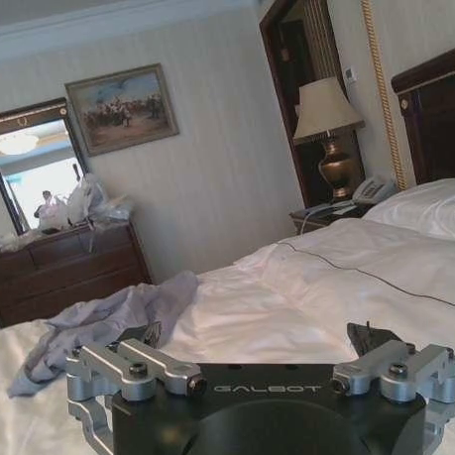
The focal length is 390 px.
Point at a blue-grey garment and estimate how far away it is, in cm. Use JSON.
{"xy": [96, 321], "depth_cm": 105.8}
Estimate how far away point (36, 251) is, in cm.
283.8
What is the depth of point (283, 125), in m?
3.61
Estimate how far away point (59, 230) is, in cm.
295.6
